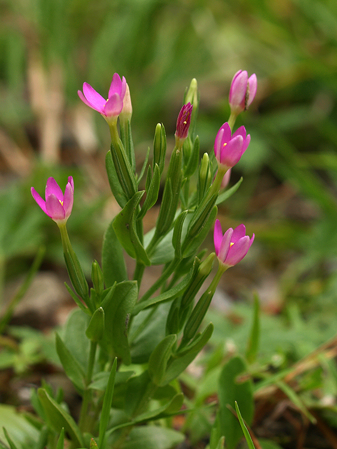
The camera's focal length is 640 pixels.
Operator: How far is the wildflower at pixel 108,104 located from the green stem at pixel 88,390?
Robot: about 44 mm
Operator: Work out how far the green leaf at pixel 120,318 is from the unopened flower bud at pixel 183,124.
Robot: about 30 mm
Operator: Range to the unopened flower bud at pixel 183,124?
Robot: about 92 mm
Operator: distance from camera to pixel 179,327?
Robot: about 96 mm
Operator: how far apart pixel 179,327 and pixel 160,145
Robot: about 27 mm
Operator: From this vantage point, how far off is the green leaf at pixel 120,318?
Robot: about 94 mm
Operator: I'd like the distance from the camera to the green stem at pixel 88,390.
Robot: about 100 mm
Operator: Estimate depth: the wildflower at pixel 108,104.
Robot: about 88 mm
